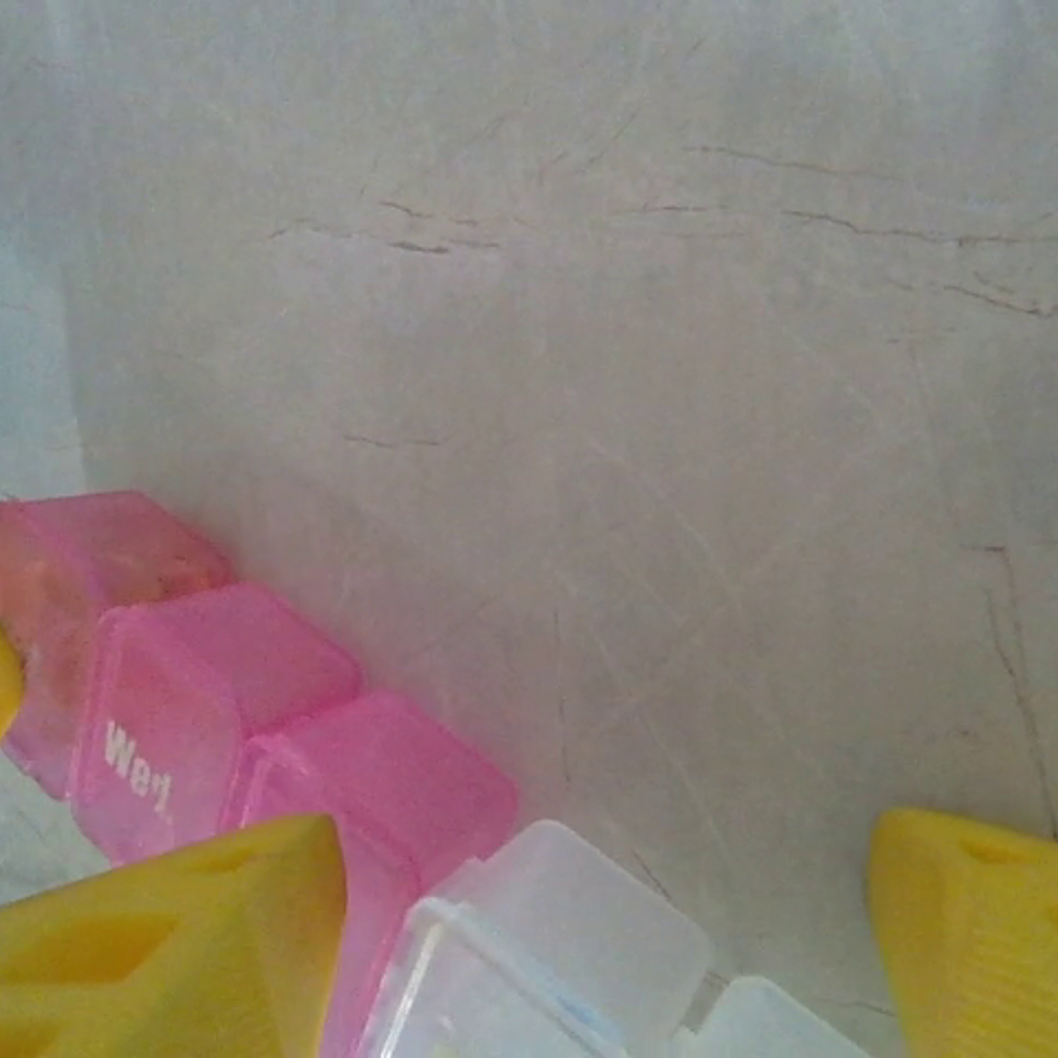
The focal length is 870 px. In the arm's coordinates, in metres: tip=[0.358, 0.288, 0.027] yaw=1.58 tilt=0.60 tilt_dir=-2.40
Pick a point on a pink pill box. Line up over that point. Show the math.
Pink pill box: pixel (65, 560)
Spot straight below the gripper: (657, 816)
Error right in the image ≈ -0.079 m
Error up in the image ≈ 0.032 m
Image right, in the arm's axes = (cos(yaw), sin(yaw)) = (cos(1.58), sin(1.58)) = (-0.009, 1.000)
Image up, in the arm's axes = (-sin(yaw), cos(yaw)) = (-1.000, -0.009)
Move = error right × image right + error up × image up = -0.079 × (-0.009, 1.000) + 0.032 × (-1.000, -0.009) = (-0.031, -0.079) m
Goal = tip + move = (0.358, 0.288) + (-0.031, -0.079) = (0.327, 0.209) m
Distance to move = √((-0.031)² + (-0.079)²) = 0.085 m
Lined up before the move (within 0.02 m)? 0.085 ≥ 0.02, so no
